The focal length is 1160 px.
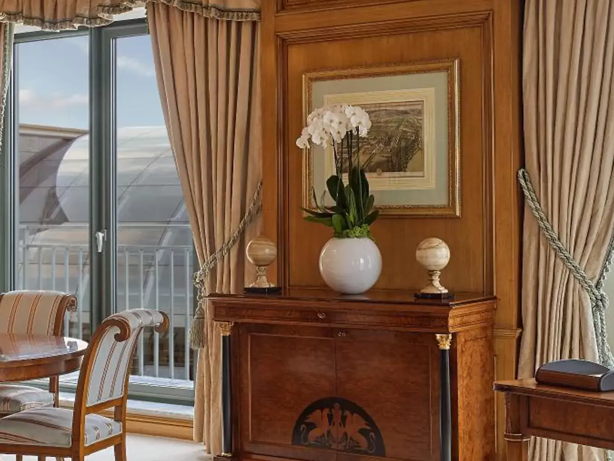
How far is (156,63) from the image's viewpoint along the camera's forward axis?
622 cm

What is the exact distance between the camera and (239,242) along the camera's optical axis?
6.02 m

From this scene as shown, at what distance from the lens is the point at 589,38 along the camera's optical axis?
5.12 meters

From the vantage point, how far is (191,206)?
20.1 feet

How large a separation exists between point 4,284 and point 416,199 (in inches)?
119

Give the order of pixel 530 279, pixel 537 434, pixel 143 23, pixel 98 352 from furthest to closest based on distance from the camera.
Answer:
pixel 143 23 → pixel 530 279 → pixel 98 352 → pixel 537 434

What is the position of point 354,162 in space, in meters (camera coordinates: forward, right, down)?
(5.52, 0.22, -0.32)

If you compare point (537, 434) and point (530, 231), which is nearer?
point (537, 434)

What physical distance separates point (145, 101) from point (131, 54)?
12.0 inches

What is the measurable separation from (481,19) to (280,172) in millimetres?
1232

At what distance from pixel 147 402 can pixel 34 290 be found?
1041 millimetres

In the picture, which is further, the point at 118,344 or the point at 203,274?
the point at 203,274

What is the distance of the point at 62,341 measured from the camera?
4.91 m

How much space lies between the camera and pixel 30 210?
7.19 metres

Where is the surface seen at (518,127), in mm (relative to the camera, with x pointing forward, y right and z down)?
(5306, 938, -462)

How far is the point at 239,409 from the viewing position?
539cm

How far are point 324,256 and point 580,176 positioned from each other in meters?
1.16

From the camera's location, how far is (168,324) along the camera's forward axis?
6186mm

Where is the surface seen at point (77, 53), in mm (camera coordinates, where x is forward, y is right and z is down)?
(7035, -1418, -1094)

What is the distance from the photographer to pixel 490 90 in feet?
17.5

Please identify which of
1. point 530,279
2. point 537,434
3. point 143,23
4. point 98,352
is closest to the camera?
point 537,434

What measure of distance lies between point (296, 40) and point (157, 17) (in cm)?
89

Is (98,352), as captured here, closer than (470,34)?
Yes
